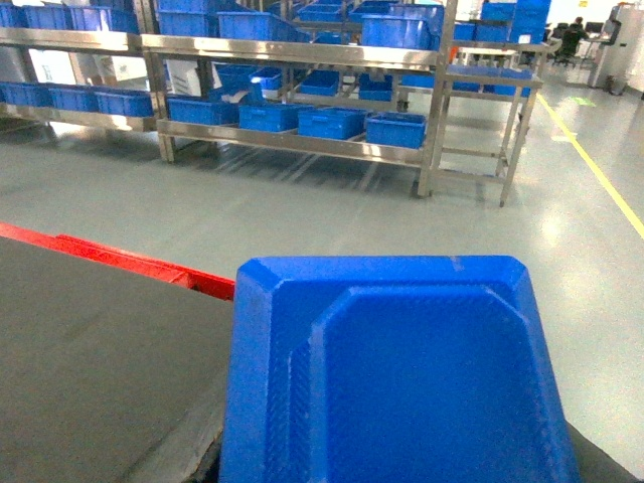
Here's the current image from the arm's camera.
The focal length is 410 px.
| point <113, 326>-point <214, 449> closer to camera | Point <214, 449>. |
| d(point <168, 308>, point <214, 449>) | 40 cm. |
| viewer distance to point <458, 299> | 6 cm. |
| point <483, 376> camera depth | 6 cm. |
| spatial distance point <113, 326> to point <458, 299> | 42 cm. |
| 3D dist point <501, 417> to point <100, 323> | 43 cm. |
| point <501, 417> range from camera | 6 cm. |
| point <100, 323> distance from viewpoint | 41 cm. |
